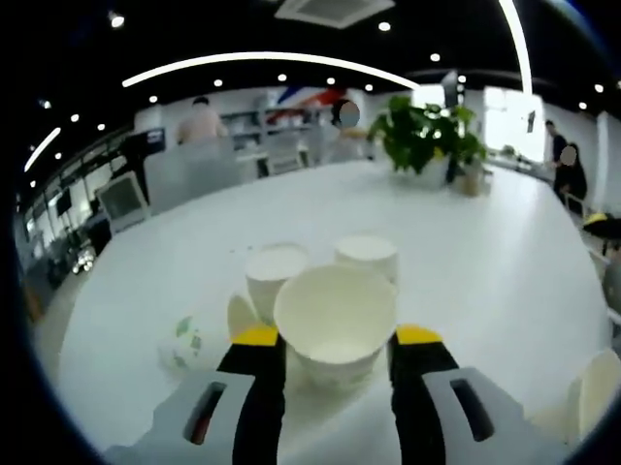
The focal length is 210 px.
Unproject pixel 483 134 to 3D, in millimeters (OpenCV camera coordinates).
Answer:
(3825, -2636, 3644)

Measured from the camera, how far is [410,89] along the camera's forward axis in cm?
457.4

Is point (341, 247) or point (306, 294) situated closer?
point (306, 294)

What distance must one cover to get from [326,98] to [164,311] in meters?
6.37

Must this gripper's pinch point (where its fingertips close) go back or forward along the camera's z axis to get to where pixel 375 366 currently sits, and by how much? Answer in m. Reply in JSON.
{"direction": "forward", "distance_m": 0.022}

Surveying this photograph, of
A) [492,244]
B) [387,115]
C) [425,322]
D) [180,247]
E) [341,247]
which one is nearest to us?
[341,247]

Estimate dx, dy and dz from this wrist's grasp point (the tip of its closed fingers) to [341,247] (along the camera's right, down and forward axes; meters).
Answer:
(0.010, -0.044, 0.035)

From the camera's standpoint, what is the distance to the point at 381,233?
0.35 meters

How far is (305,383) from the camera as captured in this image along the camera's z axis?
5.38 inches

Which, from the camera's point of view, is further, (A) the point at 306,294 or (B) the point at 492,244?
(B) the point at 492,244

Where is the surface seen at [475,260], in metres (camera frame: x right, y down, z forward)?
(0.219, 0.032, 0.257)

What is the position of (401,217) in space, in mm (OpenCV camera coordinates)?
(143, -44, 407)

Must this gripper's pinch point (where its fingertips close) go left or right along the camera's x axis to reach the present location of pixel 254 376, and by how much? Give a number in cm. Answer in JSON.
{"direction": "left", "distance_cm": 2.7}

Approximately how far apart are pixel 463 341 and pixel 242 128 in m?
5.24

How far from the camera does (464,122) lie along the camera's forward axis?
0.45 m

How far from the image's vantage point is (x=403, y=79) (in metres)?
4.01

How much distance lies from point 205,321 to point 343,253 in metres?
0.11

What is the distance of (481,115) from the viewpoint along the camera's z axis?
3.45 m

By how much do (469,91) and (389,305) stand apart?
6.12m

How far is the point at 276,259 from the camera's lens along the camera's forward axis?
0.502 feet

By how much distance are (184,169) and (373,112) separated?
22.220 feet

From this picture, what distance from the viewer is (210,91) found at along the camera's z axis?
3.22m

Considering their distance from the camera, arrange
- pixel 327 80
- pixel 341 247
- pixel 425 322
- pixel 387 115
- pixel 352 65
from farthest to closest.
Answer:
pixel 327 80
pixel 352 65
pixel 387 115
pixel 425 322
pixel 341 247

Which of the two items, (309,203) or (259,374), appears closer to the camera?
(259,374)

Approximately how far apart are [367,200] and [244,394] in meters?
0.50

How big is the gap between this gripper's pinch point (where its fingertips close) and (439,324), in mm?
127

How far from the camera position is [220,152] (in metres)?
0.75
